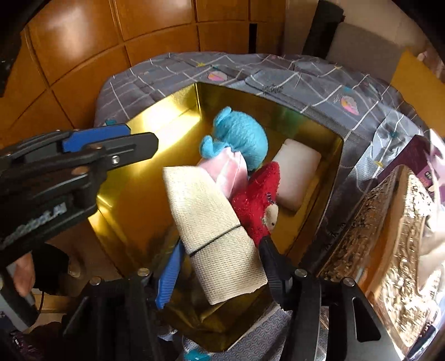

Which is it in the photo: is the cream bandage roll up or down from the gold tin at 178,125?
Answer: down
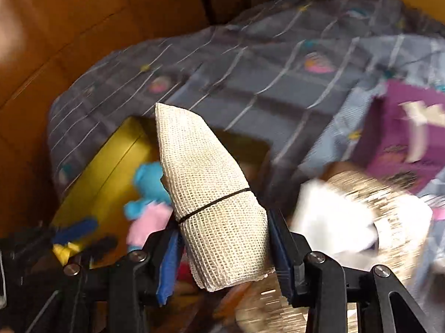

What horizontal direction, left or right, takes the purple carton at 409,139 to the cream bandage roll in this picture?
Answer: left
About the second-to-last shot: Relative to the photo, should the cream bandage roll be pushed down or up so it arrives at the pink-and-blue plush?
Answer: up
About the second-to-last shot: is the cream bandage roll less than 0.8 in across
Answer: no
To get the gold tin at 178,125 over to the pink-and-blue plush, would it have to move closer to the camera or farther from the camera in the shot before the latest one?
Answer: closer
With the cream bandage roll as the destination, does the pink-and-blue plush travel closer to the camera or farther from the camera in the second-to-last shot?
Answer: closer
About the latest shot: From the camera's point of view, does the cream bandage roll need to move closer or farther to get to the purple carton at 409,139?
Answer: farther
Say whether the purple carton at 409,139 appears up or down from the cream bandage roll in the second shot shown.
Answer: up
